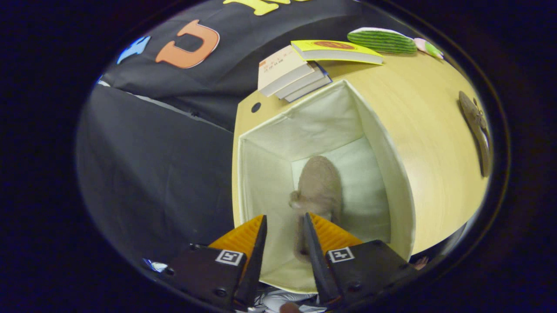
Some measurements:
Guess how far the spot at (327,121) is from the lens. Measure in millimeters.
210 mm.
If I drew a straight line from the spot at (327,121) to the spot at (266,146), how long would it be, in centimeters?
12.0 cm.
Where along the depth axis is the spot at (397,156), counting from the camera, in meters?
0.096 m.
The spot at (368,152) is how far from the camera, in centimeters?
25.1 cm.
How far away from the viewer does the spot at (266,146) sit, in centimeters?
26.4 cm.
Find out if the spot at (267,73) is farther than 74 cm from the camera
No.
